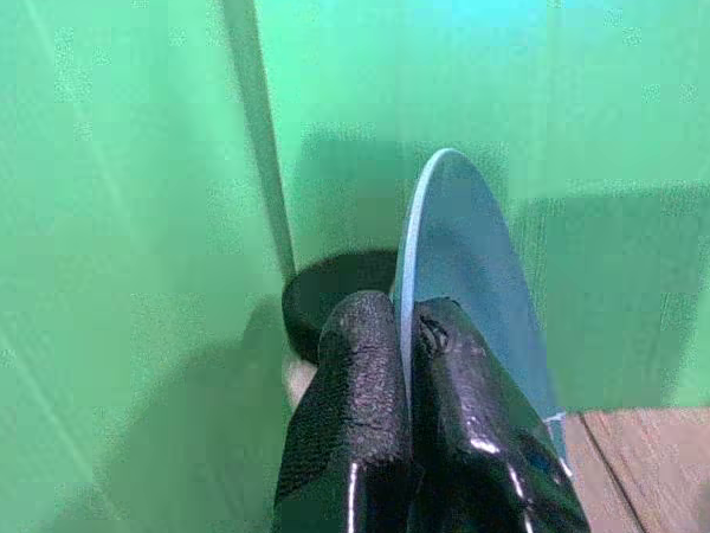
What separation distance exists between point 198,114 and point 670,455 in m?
0.410

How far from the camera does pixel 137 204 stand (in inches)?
8.58

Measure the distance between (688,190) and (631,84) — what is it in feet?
0.268

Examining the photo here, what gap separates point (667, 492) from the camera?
0.338 meters

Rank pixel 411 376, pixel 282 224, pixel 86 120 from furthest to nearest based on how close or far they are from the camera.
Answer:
1. pixel 282 224
2. pixel 86 120
3. pixel 411 376

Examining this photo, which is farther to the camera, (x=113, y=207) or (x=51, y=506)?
(x=113, y=207)

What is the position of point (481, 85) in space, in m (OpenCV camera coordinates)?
(0.077, -0.110, 0.294)

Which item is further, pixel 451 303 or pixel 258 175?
pixel 258 175

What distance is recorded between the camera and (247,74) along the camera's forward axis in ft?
1.019

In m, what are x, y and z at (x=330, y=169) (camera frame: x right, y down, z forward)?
(-0.017, -0.065, 0.329)

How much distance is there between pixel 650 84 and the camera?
0.929 feet

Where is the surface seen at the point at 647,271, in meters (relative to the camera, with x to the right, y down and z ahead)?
(0.206, 0.004, 0.336)

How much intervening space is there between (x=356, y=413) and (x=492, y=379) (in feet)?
0.068

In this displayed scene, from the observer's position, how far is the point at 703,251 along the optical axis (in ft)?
1.071

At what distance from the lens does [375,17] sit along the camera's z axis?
0.285m

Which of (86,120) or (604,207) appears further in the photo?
(604,207)

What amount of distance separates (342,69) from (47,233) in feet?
0.646

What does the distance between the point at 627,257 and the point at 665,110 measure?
0.321 ft

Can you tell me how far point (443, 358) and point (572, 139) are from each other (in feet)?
0.909

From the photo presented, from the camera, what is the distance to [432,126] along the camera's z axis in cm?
30.8

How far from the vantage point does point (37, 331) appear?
0.166m

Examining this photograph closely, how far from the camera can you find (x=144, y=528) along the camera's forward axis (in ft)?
0.664

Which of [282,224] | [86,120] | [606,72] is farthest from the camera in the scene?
[282,224]
